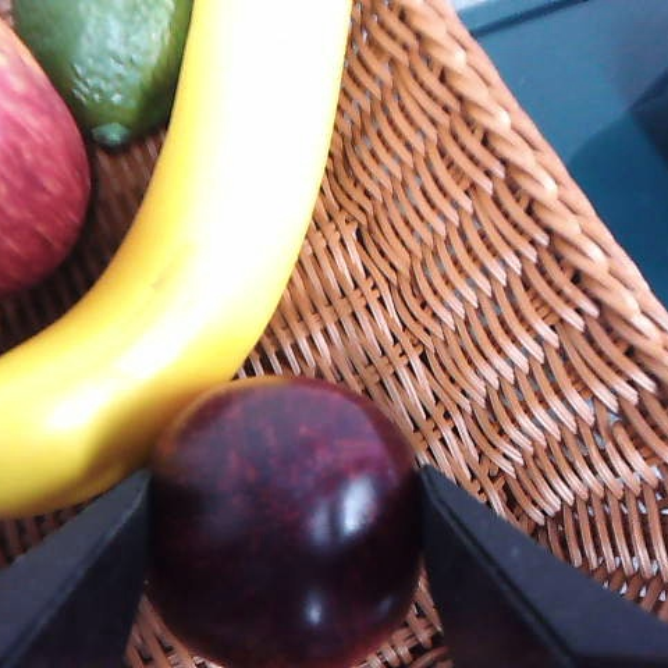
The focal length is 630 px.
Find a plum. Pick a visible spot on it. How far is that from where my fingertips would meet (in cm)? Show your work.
Where the fingertips would meet: at (292, 486), depth: about 12.3 cm
Plum: at (285, 522), depth: about 10.3 cm
Ahead = object depth - fingertip depth = 10.3 - 12.3 = -2.0 cm
Right of the fingertips: about -0.1 cm
Down from the fingertips: about 0.1 cm
Straight-line distance = sqrt(ahead^2 + right^2 + down^2) = sqrt((-2.0)^2 + (-0.1)^2 + 0.1^2) = 2.0 cm
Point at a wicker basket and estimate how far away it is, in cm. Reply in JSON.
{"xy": [500, 320], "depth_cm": 16.8}
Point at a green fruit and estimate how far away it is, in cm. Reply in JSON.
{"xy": [110, 49], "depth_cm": 16.3}
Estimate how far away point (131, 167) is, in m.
0.192
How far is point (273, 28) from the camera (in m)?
0.150
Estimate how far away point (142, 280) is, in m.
0.148
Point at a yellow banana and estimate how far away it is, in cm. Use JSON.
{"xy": [180, 265], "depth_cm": 14.7}
